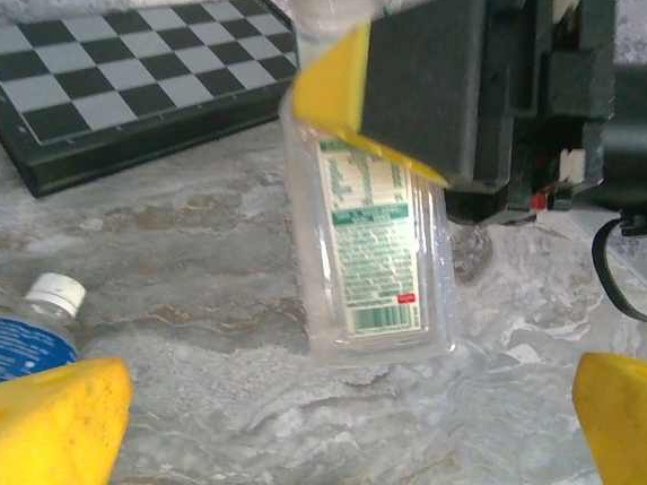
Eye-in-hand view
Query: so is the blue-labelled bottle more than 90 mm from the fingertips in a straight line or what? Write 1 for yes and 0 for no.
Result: 1
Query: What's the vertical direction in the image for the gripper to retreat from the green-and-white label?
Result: Down
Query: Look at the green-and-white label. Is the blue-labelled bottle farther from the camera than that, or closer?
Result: Farther
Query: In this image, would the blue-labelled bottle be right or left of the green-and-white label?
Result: Left
